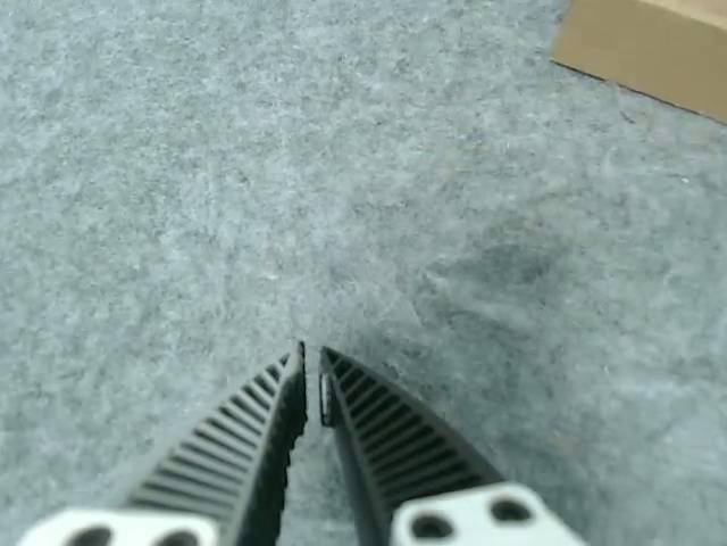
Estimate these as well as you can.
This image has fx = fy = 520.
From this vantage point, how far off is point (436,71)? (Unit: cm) 20.4 cm
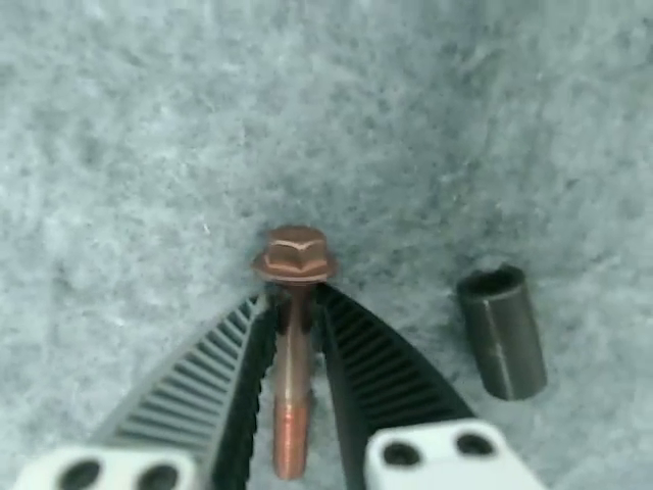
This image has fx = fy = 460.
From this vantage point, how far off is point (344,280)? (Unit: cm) 12.9 cm
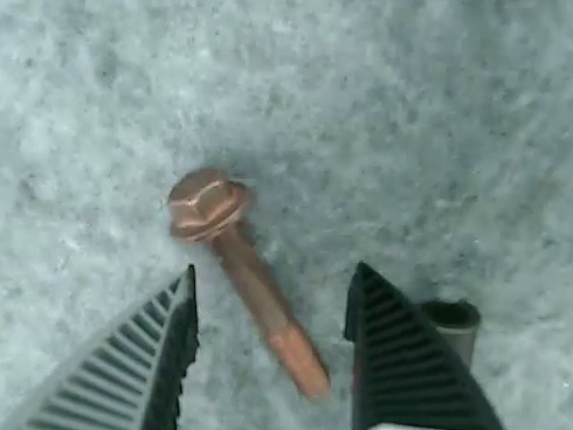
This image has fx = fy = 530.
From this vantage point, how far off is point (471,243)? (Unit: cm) 14.6 cm
